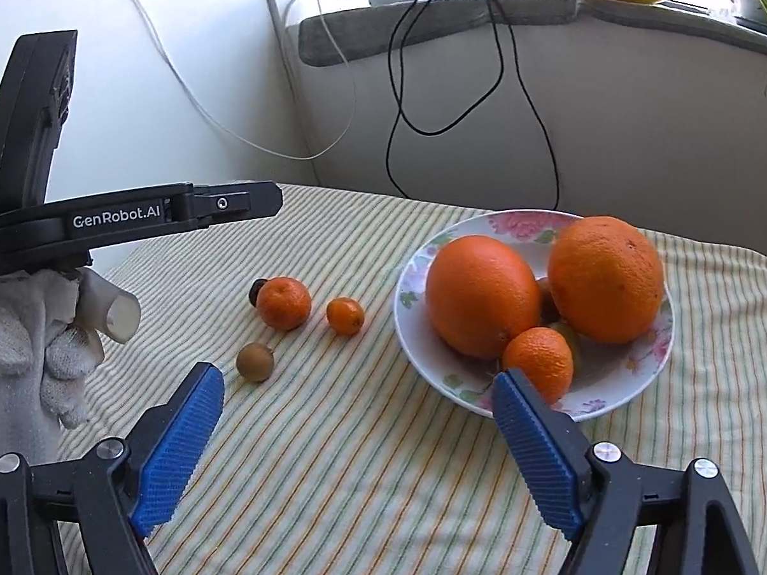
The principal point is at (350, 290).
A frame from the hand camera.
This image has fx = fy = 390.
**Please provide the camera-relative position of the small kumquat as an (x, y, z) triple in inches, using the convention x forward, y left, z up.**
(10.2, 0.2, -1.3)

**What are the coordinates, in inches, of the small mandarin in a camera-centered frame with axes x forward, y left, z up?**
(6.1, -3.2, -1.7)

